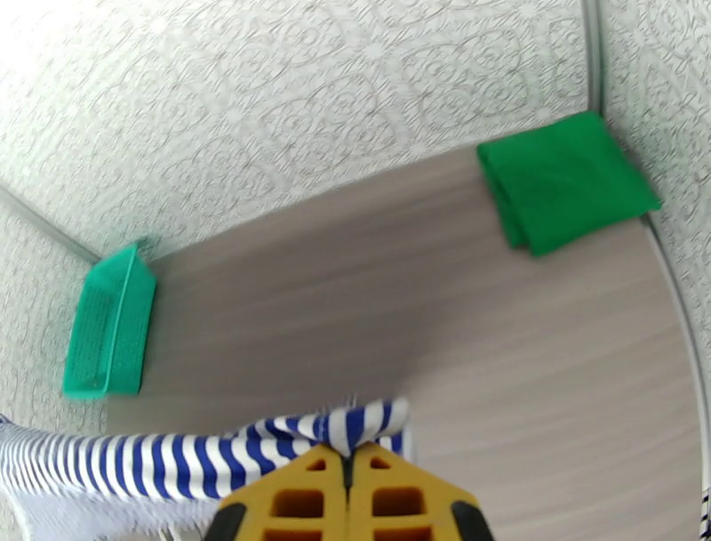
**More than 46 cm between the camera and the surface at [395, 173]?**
yes

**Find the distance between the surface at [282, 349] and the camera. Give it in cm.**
55.8 cm

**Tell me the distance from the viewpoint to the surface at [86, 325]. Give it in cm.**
74.4 cm

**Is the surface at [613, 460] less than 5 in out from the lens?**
no

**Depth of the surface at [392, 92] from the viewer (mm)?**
524 mm

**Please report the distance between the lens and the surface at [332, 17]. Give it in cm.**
41.2 cm

